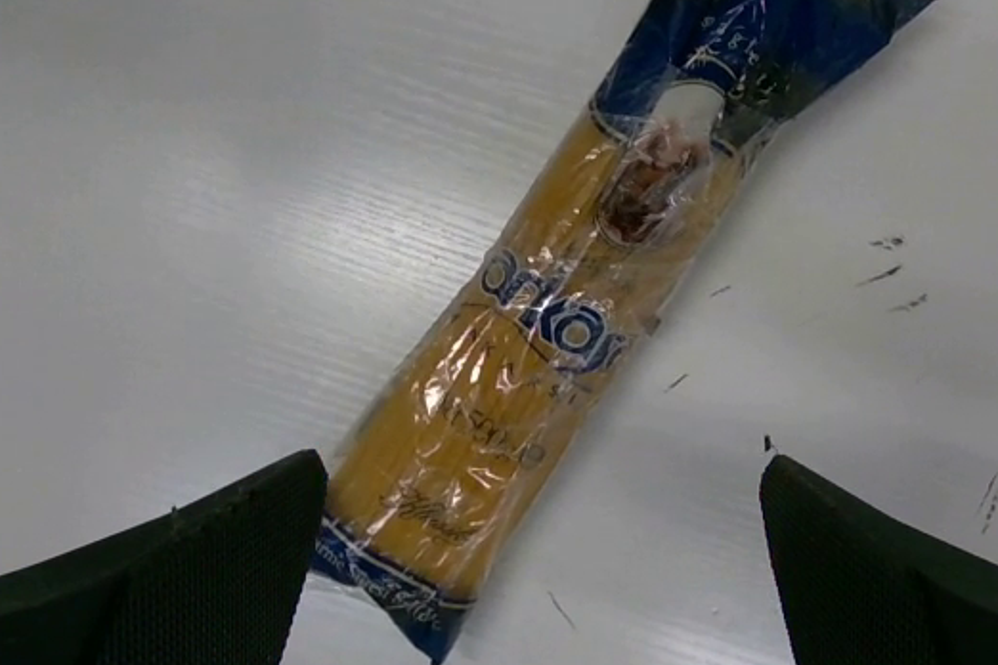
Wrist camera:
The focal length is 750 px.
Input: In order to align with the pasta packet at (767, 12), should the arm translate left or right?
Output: right
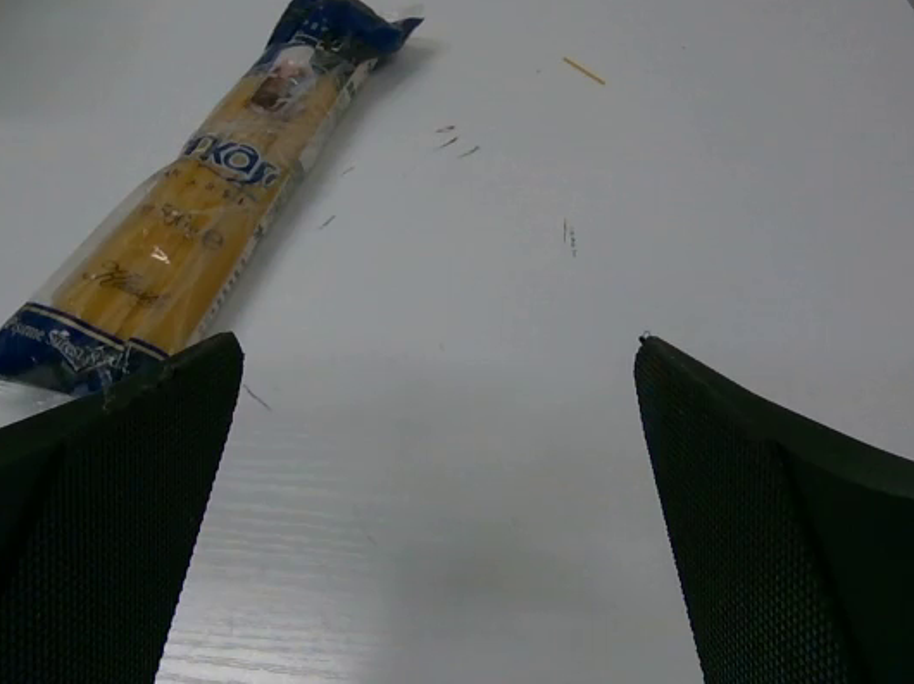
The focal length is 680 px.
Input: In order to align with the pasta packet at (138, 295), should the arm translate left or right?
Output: left
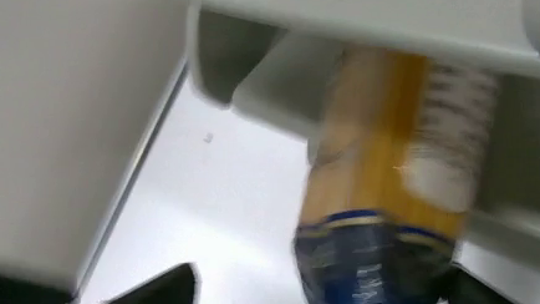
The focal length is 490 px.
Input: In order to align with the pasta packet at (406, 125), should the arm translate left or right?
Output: right
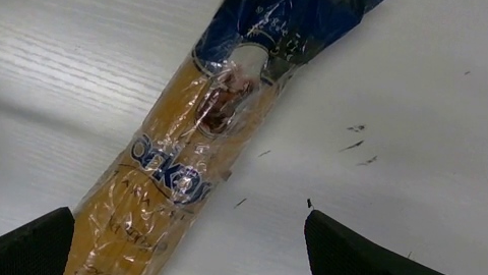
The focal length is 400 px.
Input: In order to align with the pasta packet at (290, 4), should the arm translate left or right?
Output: right
